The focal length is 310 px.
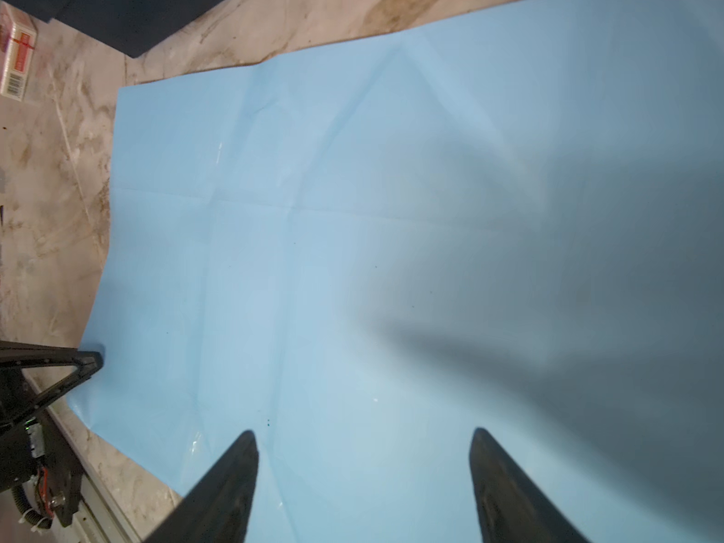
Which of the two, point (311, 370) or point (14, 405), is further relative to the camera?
point (14, 405)

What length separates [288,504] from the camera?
17.7 centimetres

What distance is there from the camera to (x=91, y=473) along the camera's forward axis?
317mm

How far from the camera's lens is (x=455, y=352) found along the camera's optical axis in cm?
12.7

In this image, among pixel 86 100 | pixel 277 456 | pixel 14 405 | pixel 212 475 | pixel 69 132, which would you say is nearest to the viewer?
pixel 212 475

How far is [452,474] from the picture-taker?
129mm

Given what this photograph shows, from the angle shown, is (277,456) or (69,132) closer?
(277,456)

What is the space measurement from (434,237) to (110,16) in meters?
0.264

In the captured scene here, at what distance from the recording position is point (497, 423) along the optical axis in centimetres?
11.9

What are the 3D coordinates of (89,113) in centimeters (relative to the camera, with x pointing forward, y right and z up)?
(30.4, -26.8, 14.6)

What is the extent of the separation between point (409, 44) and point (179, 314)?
0.722 ft

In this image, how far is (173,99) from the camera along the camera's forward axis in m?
0.229

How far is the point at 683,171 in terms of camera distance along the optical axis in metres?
0.091

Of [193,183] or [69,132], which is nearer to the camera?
[193,183]

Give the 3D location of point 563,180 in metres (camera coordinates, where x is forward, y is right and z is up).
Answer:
(0.107, 0.070, 0.030)

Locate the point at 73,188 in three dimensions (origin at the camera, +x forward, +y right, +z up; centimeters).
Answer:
(32.7, -30.5, 8.2)

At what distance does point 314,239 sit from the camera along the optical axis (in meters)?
0.163

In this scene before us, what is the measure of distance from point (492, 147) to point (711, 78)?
0.060 meters

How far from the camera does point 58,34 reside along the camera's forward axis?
1.112ft

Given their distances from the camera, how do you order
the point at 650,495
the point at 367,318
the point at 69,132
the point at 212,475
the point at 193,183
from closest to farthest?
the point at 212,475 → the point at 650,495 → the point at 367,318 → the point at 193,183 → the point at 69,132

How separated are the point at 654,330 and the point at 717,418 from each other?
0.027 metres

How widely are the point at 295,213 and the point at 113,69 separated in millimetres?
257

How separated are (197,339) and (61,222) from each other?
0.272 meters
